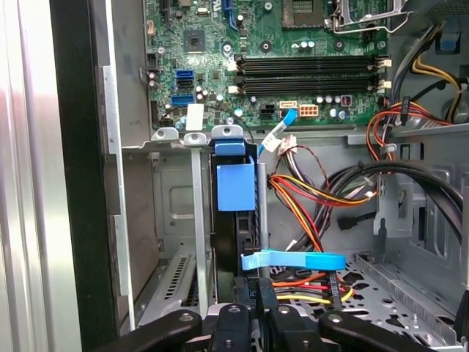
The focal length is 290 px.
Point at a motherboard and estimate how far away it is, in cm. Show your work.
Pixel: (253, 60)
Opposite edges: (147, 65), (387, 65)
Size in the image = 387 - 147 = 240 px
Real size ≈ 23.4 cm
Distance = focal length × real size / size in the image = 290 × 23.4 / 240 = 28.3 cm
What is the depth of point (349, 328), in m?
0.101
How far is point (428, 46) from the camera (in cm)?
27.7
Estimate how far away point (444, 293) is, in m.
0.231
